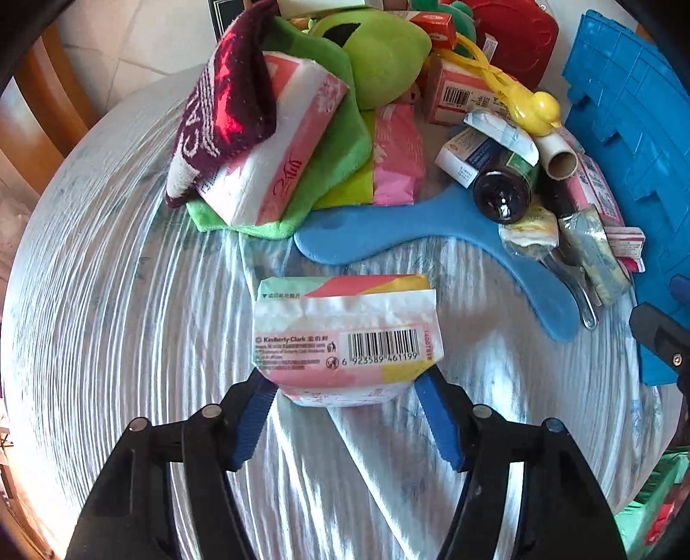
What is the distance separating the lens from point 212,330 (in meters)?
0.17

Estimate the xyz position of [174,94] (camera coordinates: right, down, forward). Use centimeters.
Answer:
(-31.1, -36.5, 30.8)

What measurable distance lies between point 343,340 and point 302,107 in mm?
128

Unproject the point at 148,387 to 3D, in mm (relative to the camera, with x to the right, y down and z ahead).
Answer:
(-149, 73, 152)

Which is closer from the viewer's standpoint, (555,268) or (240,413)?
(240,413)

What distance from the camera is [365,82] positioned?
0.14 m

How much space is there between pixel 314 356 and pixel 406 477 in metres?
0.12

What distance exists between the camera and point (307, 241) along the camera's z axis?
0.621 feet

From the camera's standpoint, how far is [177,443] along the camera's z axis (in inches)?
2.41

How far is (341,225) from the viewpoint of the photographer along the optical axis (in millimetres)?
193

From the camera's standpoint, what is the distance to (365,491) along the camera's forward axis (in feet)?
0.44

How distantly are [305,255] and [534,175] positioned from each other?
214 mm

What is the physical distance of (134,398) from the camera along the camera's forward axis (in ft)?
0.48

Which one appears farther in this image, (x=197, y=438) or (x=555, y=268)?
(x=555, y=268)

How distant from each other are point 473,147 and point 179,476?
360 mm

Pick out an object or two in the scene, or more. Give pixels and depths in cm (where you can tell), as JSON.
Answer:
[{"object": "round table", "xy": [108, 301]}, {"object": "small Kimberly-Clark tissue pack", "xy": [347, 340], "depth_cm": 8.6}]

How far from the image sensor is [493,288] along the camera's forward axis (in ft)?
0.60

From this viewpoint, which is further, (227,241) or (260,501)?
(227,241)
